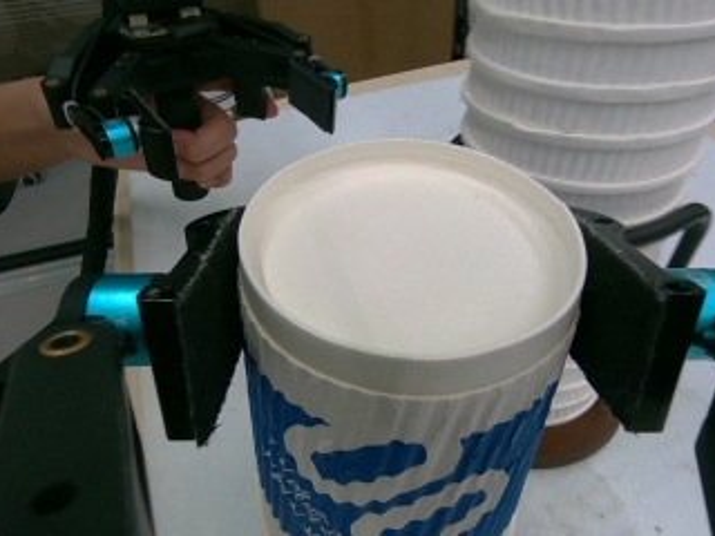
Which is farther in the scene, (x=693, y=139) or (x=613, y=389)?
(x=693, y=139)

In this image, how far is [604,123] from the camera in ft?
0.43

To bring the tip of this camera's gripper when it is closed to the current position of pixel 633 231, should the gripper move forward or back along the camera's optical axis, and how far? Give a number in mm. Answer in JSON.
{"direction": "forward", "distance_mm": 34}

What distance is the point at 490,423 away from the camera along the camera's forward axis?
0.08m

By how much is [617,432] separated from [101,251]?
0.37 meters

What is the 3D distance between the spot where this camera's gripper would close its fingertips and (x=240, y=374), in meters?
0.19

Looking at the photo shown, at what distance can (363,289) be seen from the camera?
3.09 inches

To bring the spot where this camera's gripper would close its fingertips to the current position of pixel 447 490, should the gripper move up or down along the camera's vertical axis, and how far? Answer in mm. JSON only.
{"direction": "down", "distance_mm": 31}

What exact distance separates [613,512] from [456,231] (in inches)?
7.33

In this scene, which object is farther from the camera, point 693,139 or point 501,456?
point 693,139

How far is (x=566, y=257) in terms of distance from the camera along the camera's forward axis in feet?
0.27

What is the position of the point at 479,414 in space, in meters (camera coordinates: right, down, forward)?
(0.019, 0.022, 0.074)

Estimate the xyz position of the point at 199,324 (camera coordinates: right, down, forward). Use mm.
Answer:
(-25, 9, 76)

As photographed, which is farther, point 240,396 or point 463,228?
point 240,396

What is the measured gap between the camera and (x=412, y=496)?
8.3 cm

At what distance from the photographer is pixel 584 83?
0.413 feet

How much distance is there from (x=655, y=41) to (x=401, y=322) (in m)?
0.10

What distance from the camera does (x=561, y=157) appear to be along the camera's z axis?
0.459 ft

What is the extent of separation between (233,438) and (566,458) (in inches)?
6.24

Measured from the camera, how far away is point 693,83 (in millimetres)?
123

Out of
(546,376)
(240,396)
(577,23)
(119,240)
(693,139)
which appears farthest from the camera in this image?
(119,240)

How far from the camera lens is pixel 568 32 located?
0.391ft

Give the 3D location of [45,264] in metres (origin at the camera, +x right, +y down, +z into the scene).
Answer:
(-0.860, -0.009, 1.335)

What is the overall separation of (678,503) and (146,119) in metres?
0.27

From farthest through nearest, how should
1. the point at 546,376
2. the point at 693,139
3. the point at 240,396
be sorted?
the point at 240,396
the point at 693,139
the point at 546,376

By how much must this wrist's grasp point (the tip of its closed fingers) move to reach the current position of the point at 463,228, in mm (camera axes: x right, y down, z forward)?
(10, -13, -25)
